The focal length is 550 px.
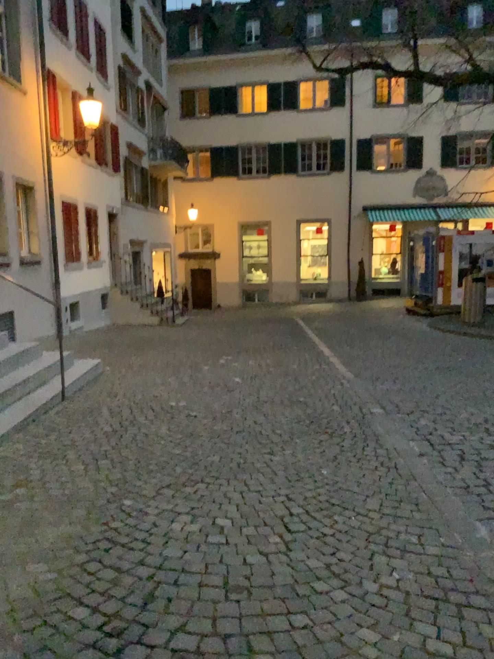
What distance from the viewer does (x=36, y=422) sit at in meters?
4.84

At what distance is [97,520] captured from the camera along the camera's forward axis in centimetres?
306

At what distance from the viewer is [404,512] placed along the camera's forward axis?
3.34 meters

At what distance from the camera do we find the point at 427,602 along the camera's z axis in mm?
2443

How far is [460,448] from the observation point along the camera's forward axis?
14.5 ft

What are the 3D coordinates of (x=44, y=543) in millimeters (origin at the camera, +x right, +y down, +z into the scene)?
(-1027, 1121, 2783)

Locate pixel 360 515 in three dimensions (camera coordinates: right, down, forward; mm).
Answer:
(684, 1152, 3279)

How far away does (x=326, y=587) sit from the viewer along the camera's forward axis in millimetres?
2506

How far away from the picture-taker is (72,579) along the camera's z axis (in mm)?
2461

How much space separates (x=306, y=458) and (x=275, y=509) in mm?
977

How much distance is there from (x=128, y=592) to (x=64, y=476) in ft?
4.95

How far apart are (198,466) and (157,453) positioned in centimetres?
42

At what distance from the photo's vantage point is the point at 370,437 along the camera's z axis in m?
4.72

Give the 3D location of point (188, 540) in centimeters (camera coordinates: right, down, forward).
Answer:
(-30, 114, 286)

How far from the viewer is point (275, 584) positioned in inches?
98.3
